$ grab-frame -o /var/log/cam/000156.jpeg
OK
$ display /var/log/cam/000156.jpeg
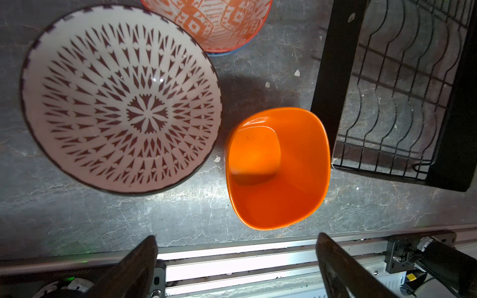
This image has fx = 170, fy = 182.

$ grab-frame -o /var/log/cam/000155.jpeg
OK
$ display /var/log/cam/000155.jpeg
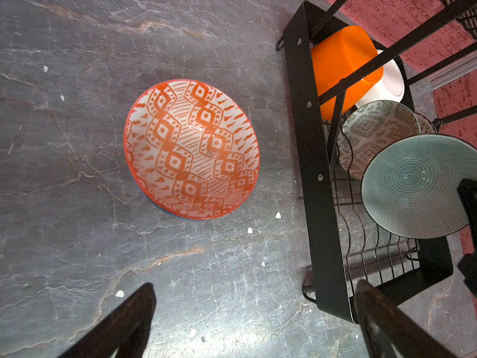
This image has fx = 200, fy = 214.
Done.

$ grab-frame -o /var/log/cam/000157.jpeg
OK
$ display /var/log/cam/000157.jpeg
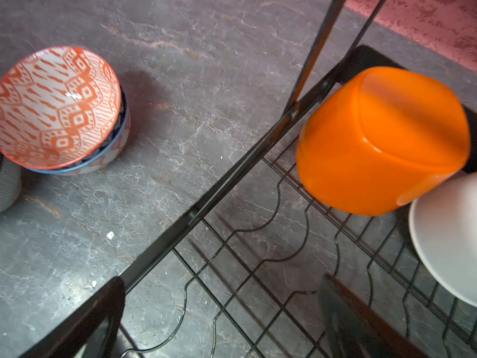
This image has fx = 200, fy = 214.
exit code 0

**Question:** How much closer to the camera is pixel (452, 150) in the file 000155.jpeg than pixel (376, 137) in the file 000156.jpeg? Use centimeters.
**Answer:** 10.5 centimetres

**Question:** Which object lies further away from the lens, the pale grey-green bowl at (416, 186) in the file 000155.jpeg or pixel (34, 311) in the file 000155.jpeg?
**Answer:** The pale grey-green bowl at (416, 186) in the file 000155.jpeg

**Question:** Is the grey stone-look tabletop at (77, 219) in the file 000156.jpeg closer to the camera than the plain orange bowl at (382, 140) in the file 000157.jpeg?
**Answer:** No

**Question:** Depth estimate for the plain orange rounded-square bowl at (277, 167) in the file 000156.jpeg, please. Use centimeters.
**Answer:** 24.6 centimetres

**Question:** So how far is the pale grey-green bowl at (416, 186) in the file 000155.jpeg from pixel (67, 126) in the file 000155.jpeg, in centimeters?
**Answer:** 38.8 centimetres

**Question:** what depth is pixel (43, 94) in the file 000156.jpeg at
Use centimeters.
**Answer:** 9.9 centimetres

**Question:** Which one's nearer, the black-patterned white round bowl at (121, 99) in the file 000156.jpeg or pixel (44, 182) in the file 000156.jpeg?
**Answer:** The black-patterned white round bowl at (121, 99) in the file 000156.jpeg

